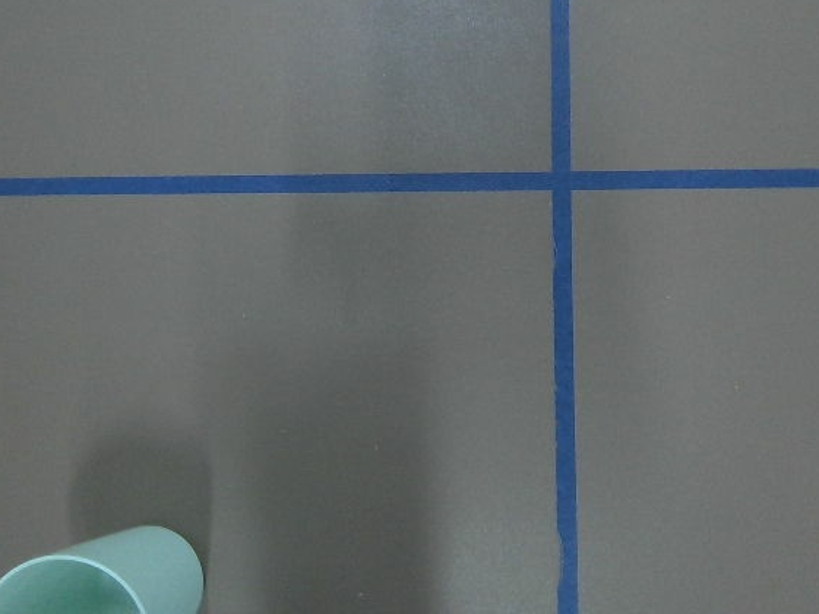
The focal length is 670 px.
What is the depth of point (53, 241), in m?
0.38
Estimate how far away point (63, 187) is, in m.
0.38
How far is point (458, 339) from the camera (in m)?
0.36
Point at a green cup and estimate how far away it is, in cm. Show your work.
Location: (145, 569)
Edges: (10, 570), (201, 570)
Size in pixels = 201 - 10 = 191 px
Actual size ≈ 9.2 cm
Depth = focal length × actual size / size in pixels = 670 × 9.2 / 191 = 32.3 cm
